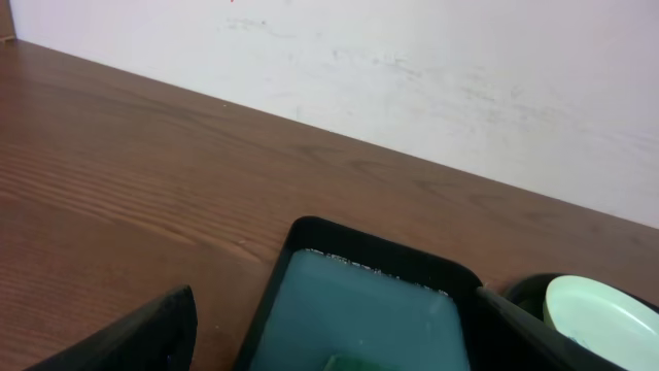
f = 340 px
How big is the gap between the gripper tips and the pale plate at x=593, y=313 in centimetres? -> 43.8
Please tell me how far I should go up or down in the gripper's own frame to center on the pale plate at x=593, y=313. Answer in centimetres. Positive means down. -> 23.1
